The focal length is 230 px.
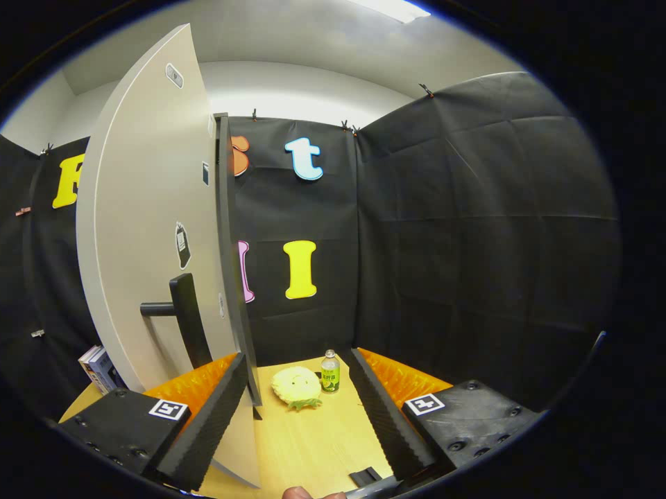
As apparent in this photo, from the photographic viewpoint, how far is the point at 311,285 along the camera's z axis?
1017mm

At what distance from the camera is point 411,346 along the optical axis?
851mm

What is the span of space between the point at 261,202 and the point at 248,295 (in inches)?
18.25

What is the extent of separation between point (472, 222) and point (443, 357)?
1.873ft

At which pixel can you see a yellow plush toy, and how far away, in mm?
(297,387), 573 mm

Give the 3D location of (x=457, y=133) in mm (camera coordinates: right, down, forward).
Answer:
(456, -460, 604)

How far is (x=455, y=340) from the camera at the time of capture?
681 millimetres

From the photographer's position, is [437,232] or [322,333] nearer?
[437,232]

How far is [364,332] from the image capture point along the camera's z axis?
3.589ft

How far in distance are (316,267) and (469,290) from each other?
0.654 metres

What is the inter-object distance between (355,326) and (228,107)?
146.2cm

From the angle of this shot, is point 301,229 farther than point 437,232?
Yes

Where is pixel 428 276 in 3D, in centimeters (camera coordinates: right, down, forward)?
(36.1, 11.2, 79.8)

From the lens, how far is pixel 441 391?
0.250ft

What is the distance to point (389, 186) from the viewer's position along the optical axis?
91.8cm

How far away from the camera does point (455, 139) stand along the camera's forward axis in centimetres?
62.0

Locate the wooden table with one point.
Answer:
(311,443)

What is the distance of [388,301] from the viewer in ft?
3.176

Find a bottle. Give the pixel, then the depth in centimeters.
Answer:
[330,372], 59.8 centimeters

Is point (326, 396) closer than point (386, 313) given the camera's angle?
Yes
